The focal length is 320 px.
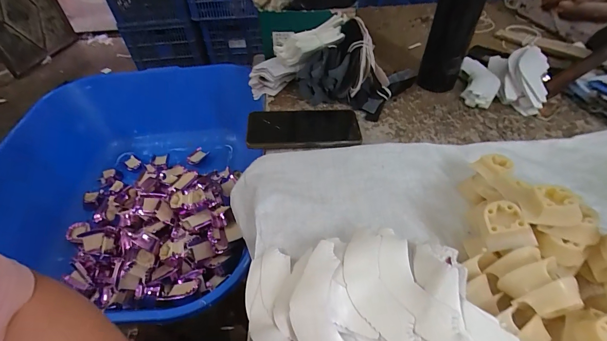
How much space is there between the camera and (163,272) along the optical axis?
18.81 inches

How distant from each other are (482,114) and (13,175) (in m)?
0.93

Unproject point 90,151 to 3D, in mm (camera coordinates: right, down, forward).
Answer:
(-507, -46, 751)

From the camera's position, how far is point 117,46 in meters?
2.00

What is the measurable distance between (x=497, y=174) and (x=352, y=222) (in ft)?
0.57

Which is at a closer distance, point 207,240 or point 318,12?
point 207,240

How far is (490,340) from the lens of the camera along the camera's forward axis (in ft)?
0.74

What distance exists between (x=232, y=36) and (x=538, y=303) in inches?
74.04

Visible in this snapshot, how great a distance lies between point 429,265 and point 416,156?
18.7 centimetres

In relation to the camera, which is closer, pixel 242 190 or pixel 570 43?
pixel 242 190

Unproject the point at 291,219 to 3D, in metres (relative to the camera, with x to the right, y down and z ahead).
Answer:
(-0.014, 0.056, 0.363)

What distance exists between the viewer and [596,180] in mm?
407

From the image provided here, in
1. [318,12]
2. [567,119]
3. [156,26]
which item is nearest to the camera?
[567,119]

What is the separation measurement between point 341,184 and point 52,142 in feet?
2.28

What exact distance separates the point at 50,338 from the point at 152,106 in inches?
26.65

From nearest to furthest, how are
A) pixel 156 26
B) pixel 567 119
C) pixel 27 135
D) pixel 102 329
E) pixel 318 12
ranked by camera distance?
pixel 102 329 → pixel 567 119 → pixel 318 12 → pixel 27 135 → pixel 156 26

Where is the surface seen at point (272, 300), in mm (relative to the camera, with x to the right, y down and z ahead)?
(-29, 120, 290)

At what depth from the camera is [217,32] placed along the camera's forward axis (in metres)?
1.71

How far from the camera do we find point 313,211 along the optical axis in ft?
1.21

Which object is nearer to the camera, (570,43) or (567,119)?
(567,119)

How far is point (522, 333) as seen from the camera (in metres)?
0.24

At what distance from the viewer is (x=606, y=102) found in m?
0.48

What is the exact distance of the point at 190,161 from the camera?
765 millimetres
